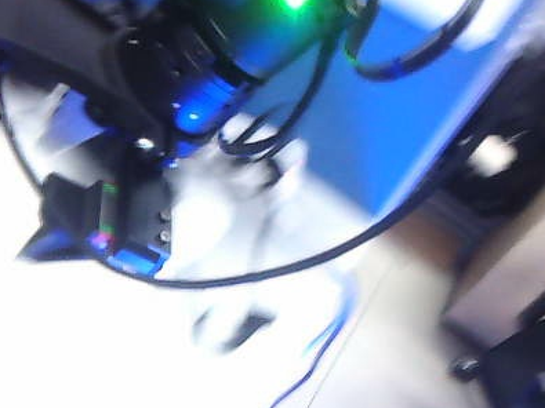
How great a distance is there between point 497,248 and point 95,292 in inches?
60.06

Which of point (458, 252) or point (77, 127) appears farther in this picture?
point (458, 252)

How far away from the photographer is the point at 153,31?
26.1cm

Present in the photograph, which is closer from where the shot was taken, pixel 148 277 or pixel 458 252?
pixel 148 277

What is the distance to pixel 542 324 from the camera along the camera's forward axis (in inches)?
52.99

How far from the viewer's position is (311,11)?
0.235 meters

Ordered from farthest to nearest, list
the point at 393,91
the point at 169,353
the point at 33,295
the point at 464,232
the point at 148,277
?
the point at 464,232
the point at 393,91
the point at 169,353
the point at 33,295
the point at 148,277

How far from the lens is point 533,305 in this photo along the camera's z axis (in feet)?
4.710

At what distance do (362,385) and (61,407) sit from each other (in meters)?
1.215

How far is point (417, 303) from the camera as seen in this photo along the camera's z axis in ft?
6.083

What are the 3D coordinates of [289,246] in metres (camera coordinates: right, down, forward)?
(0.017, 0.044, 0.652)

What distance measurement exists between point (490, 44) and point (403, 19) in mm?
88

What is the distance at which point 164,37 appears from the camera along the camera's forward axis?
25.9cm

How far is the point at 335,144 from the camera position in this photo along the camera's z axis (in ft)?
2.402

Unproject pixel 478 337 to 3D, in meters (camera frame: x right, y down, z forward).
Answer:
(0.580, 0.376, 1.775)

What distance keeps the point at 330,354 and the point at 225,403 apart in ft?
3.666

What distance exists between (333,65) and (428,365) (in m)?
1.224

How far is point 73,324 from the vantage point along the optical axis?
1.398 ft

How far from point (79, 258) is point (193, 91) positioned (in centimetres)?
10.6

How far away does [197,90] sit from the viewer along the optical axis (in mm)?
265

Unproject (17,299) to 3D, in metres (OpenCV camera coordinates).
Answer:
(-0.171, 0.064, 0.419)

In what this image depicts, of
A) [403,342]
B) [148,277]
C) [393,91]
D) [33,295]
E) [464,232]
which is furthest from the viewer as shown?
[464,232]

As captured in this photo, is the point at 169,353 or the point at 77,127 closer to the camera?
the point at 77,127
